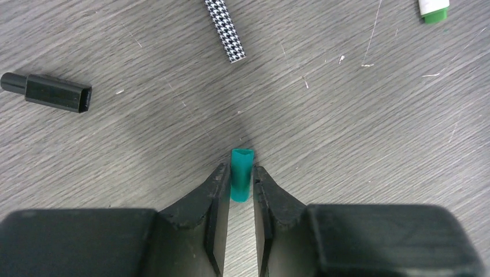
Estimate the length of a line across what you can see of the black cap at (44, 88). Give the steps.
Real span ≈ 1.3 cm
Opposite edges: (41, 104), (48, 76)
Span in the image = √((48 - 41)² + (104 - 76)²) = 29 px
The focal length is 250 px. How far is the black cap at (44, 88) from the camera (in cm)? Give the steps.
Distance from the camera = focal length · real span / span in the image = 250 · 1.3 / 29 = 11.2 cm
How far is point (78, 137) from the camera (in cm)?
13.2
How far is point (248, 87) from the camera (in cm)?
14.1
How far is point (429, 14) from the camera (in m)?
0.144
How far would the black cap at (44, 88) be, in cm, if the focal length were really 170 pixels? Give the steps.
Distance from the camera = focal length · real span / span in the image = 170 · 1.3 / 29 = 7.6 cm
